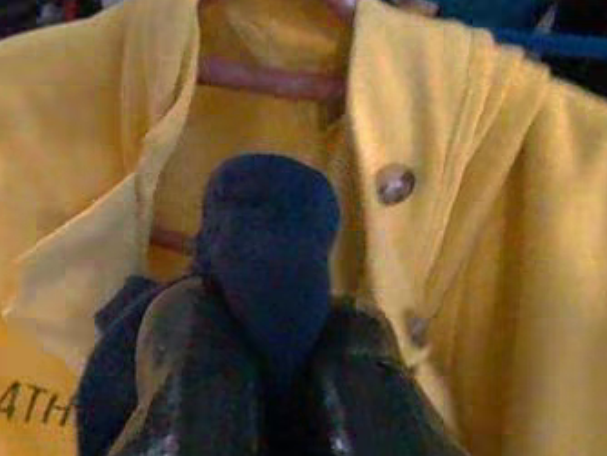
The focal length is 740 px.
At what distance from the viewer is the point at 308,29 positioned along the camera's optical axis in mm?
216

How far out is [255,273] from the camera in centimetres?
7.9

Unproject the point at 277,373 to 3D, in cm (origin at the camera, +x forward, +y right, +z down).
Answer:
(7.6, -0.3, 1.5)

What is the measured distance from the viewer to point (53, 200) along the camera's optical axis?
216mm

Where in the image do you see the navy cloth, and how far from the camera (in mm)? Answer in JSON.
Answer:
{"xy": [269, 238], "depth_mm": 81}

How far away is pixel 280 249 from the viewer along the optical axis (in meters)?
0.080

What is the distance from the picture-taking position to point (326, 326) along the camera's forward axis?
0.080 meters

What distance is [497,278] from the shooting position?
21.3 centimetres

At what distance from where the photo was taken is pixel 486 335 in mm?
215

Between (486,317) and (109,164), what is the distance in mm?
118

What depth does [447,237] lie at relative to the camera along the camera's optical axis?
0.675 feet

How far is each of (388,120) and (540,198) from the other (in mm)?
46

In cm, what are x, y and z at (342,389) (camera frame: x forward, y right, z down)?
(6.9, 0.4, 1.5)

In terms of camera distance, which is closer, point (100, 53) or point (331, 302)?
point (331, 302)

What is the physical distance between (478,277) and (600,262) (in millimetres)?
31

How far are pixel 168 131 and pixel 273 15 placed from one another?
52 millimetres

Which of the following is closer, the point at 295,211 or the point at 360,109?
the point at 295,211
